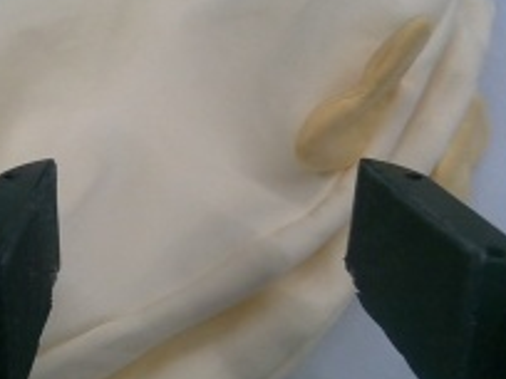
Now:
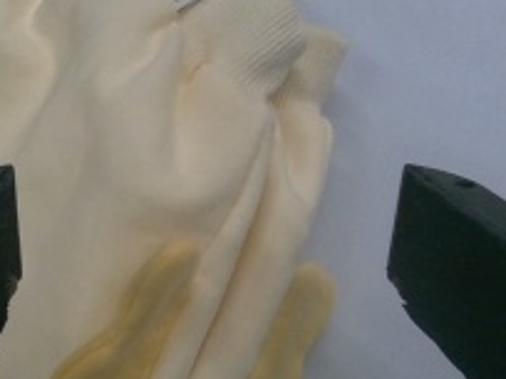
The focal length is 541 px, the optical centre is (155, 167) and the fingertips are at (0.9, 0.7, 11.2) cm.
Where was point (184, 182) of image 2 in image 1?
[400, 3]
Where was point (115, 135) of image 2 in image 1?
out of view
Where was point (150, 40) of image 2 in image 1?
out of view
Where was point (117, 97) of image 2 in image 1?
out of view
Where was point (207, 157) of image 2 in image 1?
out of view
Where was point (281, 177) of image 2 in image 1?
[463, 23]
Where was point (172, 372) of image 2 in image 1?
[383, 142]
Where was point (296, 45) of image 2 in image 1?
out of view
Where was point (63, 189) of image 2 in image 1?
[289, 9]
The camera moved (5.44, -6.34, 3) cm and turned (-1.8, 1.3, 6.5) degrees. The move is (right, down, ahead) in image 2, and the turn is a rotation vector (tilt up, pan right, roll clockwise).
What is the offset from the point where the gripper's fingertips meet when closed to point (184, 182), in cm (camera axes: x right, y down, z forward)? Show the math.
Match in image 1: (400, 3)
Lens distortion: small
Corrected for the turn = (400, 3) rotated by (1.8, -1.3, -6.5) degrees = (367, -40)
Disparity in y = -40 - 182 = -222 px
Pixels from centre = -40 - 167 = -207 px
Depth = (focal length * move down - pixels from centre * move ahead) / disparity = (541 * (-6.34) - (-207) * 3) / (-222) = (-3429.94 - (-621)) / (-222) = -2808.94 / (-222) = 12.7 cm
Right of the camera = (x - centre x) * depth / focal length = (184 - 155) * 12.7 / 541 = 0.7 cm
Down from the camera = (y - centre y) * depth / focal length = (182 - 167) * 12.7 / 541 = 0.4 cm
From the fingertips = (right, down, depth) - fingertips = (0.7, 0.4, 12.7) - (0.9, 0.7, 11.2) = (-0.2, -0.3, 1.5) cm
Would closing now pinch that exact spot? maybe
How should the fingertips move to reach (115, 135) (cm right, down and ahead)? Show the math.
Match in image 1: out of view, so can't triangulate
Depth ~ 12.8 cm
Right of the camera = (x - centre x) * depth / focal length = (115 - 155) * 12.8 / 541 = -0.9 cm
Down from the camera = (y - centre y) * depth / focal length = (135 - 167) * 12.8 / 541 = -0.8 cm
From the fingertips = (right, down, depth) - fingertips = (-0.9, -0.8, 12.8) - (0.9, 0.7, 11.2) = (-1.8, -1.5, 1.6) cm
Would closing now pinch that exact spot? no
